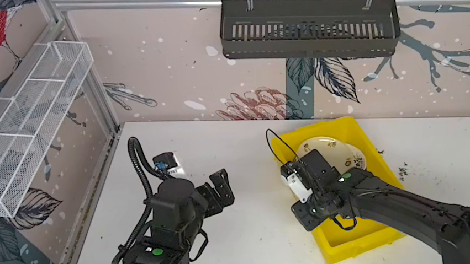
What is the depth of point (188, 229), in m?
0.65
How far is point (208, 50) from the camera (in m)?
1.11
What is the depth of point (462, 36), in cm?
108.2
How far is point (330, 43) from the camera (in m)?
1.09
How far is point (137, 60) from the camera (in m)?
1.11
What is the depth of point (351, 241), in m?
0.87
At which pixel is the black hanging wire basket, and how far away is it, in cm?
(253, 28), 96.9 cm
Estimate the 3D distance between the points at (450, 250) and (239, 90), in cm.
84.2
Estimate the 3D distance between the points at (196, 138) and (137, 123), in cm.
20.2
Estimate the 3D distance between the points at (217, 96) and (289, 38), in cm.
29.6
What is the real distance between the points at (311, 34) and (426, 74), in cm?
36.6
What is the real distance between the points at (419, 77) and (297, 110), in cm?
37.5
